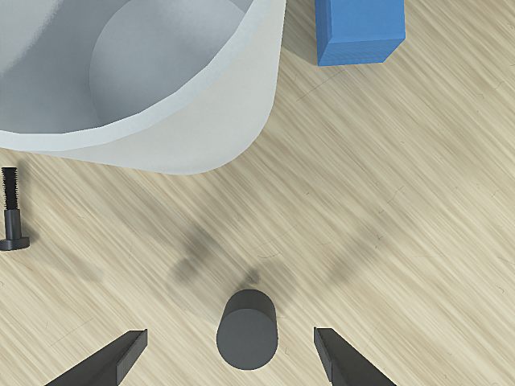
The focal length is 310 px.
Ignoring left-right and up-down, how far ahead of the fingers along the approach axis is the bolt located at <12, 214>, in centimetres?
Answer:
About 2.0cm.
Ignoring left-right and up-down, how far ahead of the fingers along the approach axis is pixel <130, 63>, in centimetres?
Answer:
About 2.2cm.
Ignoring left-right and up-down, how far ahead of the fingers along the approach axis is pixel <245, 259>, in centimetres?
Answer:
About 2.5cm.
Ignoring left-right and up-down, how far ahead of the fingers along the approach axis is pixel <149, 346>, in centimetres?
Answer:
About 2.7cm.
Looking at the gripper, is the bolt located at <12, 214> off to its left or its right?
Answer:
Left.
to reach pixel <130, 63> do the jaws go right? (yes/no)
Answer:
No.
